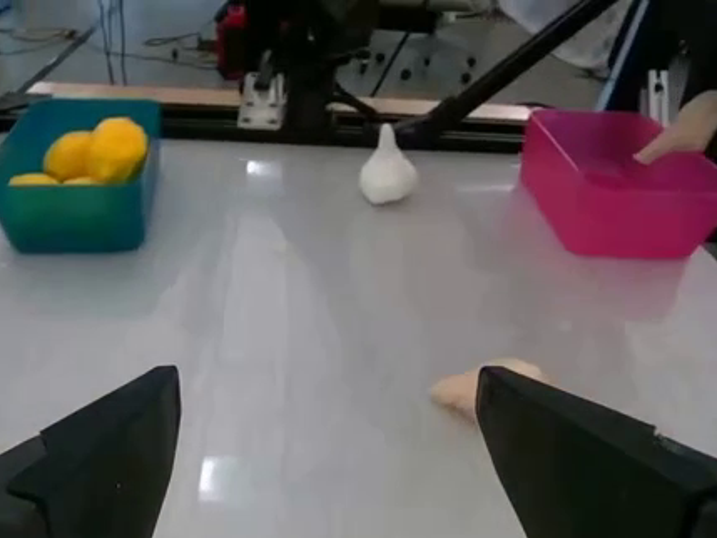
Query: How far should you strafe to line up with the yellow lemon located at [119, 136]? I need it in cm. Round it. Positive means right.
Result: -15
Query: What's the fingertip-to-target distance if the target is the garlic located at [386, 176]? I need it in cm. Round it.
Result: 44
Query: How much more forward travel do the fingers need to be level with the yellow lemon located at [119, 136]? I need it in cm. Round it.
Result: 37
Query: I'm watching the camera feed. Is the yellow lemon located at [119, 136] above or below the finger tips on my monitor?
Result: above
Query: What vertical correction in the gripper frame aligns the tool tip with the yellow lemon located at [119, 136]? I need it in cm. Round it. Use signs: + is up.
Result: 4
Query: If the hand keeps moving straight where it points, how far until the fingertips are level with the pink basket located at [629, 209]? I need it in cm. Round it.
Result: 35
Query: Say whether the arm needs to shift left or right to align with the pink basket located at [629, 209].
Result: right
